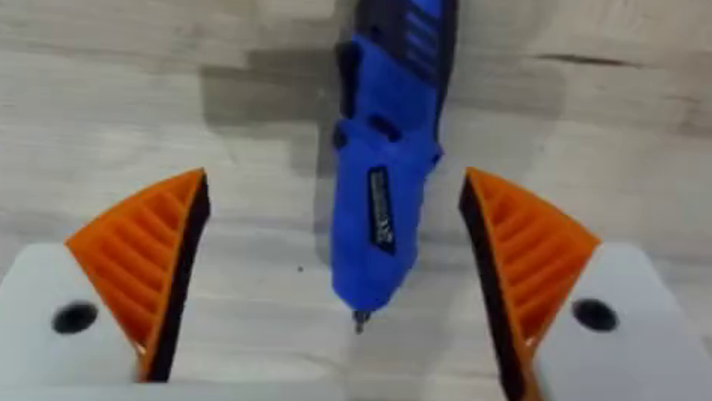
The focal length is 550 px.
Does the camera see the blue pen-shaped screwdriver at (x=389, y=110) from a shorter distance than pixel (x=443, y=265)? Yes.
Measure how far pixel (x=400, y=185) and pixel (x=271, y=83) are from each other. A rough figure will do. 0.09m.
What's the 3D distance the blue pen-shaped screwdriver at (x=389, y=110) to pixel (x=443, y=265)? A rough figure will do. 0.13m.
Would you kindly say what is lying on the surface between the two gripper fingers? A blue and black tool
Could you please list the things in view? Blue handheld tool, pale wooden surface, orange-and-white gripper fingers
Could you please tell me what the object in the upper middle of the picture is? It is a blue and black handheld tool with a narrow metal tip, resembling a power screwdriver.
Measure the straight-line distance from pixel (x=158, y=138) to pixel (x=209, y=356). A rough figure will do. 0.16m.
